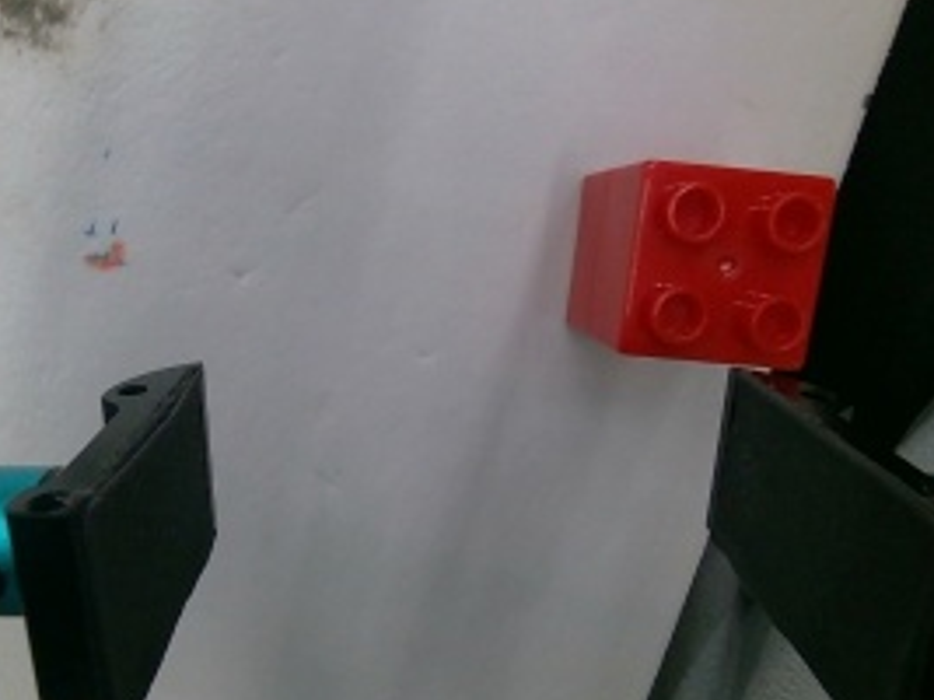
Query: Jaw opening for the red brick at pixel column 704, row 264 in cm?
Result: ~3.0 centimeters
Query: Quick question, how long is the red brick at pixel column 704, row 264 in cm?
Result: ~4.5 centimeters
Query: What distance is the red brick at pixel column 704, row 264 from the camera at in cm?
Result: ~12.1 centimeters
